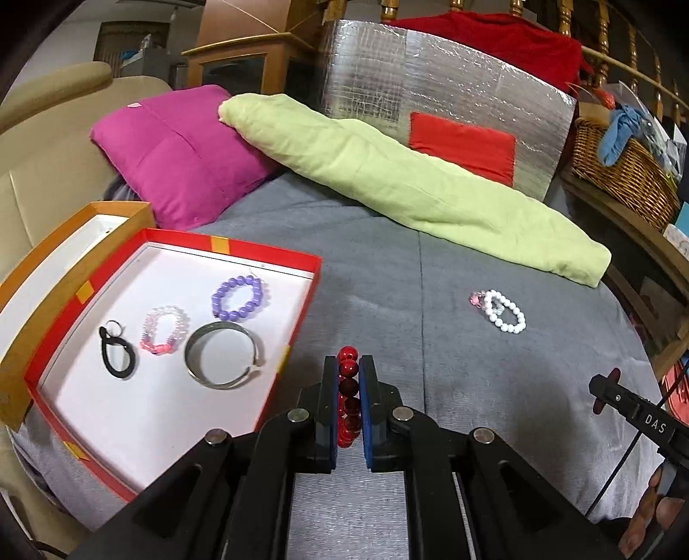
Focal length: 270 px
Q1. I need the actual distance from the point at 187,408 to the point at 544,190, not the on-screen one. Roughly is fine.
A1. Straight line: 124 centimeters.

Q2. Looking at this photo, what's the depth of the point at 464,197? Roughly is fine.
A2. Estimated at 41 centimeters.

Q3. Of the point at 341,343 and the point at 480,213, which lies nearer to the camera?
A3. That's the point at 341,343.

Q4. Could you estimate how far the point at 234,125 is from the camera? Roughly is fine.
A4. 37 centimeters or so.

